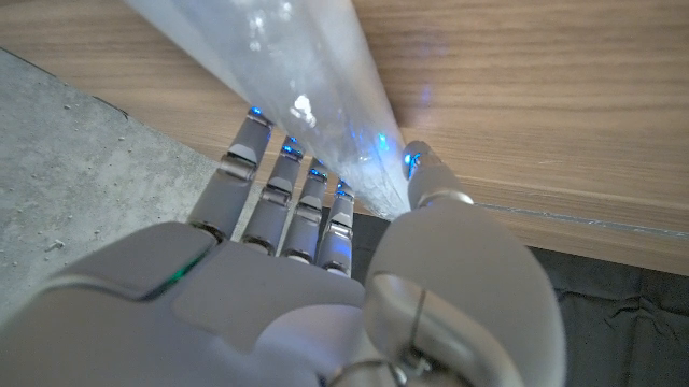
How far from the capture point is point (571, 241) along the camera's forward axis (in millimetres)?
295

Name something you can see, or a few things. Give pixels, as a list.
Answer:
- translucent roll [296,80]

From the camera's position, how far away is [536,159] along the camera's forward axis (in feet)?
0.447

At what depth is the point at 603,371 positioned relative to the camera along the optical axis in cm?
49.1

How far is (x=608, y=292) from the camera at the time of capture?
19.75 inches

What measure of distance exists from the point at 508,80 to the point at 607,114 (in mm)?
44

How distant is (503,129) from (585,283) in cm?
63.1

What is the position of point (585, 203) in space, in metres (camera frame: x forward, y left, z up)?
(0.180, -0.186, -0.003)

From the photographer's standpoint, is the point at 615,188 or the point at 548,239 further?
the point at 548,239

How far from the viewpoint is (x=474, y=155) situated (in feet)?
0.479

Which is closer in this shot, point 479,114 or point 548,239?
point 479,114

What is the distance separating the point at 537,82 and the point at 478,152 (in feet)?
0.184

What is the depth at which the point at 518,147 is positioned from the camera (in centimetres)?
13.0

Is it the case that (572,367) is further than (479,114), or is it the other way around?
(572,367)

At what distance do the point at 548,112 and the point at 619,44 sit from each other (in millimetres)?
32

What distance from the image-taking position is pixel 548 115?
0.335ft

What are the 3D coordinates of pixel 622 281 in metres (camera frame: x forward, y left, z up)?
(0.497, -0.589, -0.158)

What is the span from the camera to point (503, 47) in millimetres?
79
